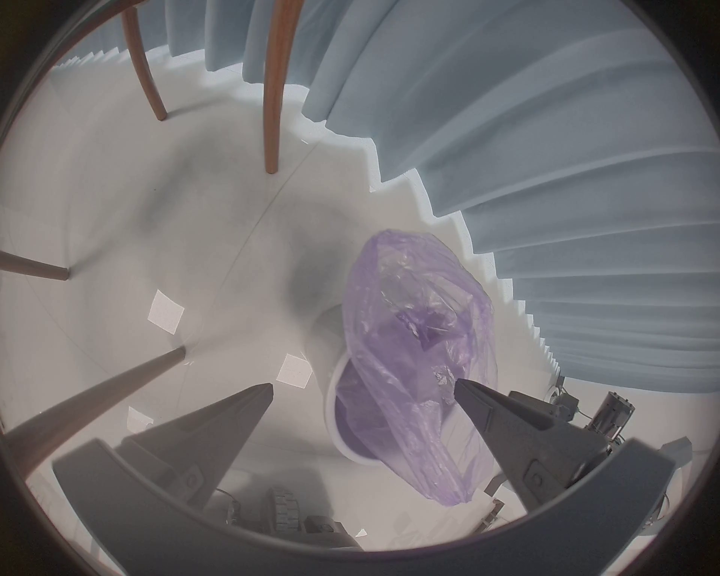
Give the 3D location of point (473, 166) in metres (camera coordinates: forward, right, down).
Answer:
(0.370, 0.268, -0.287)

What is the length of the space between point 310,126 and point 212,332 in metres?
0.531

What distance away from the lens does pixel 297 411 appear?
15.22 inches

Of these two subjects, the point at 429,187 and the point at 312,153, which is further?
the point at 429,187

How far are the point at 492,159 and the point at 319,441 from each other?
30.62 inches

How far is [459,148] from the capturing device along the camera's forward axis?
0.376 meters

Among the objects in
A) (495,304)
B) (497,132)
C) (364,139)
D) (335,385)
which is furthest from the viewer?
(495,304)

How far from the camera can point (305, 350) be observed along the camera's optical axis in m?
0.399

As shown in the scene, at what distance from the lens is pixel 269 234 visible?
37.0 centimetres

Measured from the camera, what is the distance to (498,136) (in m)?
0.288

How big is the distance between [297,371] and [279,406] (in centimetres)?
9.3

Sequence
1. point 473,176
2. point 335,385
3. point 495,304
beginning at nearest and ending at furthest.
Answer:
point 335,385, point 473,176, point 495,304

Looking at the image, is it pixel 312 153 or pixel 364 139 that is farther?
pixel 364 139

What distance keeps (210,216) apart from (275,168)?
167 mm

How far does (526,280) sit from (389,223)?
0.671 meters

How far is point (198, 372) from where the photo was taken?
0.301m

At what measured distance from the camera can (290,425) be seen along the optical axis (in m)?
0.379

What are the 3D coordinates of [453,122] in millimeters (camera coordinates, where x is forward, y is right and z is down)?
(243, 157, -277)

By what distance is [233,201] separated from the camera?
335mm

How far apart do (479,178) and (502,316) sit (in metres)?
0.658

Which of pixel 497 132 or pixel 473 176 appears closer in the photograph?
pixel 497 132

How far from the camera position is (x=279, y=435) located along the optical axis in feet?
1.198

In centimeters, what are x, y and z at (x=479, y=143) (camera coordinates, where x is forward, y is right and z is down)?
(33.0, 27.0, -32.7)
